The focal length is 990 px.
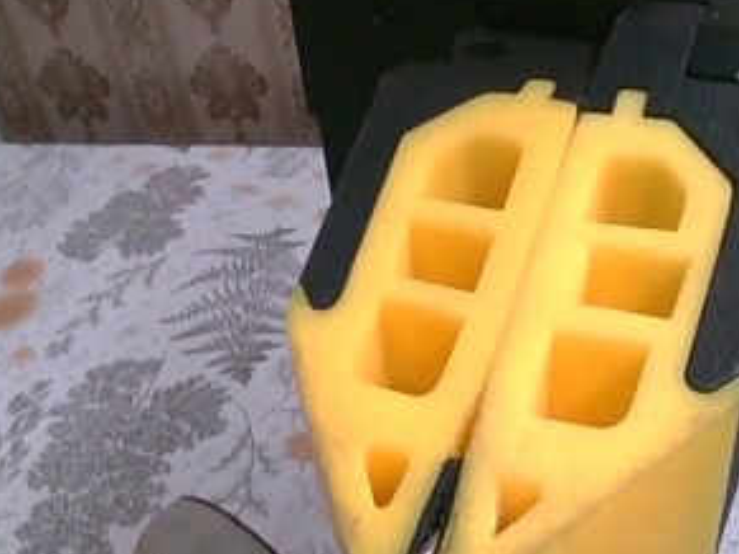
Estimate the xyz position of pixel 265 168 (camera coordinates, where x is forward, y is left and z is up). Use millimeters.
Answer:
(762, 77, 80)

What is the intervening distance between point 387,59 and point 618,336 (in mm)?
67

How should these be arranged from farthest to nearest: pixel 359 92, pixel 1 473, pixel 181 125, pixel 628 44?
pixel 181 125 → pixel 1 473 → pixel 359 92 → pixel 628 44

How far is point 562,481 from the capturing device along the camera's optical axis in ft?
0.305

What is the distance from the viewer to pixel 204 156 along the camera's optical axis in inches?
31.06

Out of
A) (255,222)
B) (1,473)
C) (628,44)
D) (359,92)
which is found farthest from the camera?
(255,222)

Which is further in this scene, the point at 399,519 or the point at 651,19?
the point at 651,19

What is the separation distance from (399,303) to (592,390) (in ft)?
0.075

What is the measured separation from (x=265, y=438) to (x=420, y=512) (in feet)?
1.442

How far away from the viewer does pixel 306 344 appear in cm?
10.9

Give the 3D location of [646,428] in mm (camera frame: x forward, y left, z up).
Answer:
(94, -27, -15)

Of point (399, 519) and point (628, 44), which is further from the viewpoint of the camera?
point (628, 44)

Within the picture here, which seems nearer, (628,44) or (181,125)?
(628,44)

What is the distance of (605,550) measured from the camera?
9.6 cm

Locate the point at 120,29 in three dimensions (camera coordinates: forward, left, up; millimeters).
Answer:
(831, 200, 198)

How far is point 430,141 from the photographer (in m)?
0.121

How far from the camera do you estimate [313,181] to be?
2.423 feet

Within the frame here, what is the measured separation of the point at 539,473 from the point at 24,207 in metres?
0.729

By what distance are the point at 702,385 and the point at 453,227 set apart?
0.110ft

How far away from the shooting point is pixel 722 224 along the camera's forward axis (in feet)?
0.344

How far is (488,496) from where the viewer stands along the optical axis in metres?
0.094

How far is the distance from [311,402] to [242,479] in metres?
0.415

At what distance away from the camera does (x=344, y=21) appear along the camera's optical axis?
5.90 inches
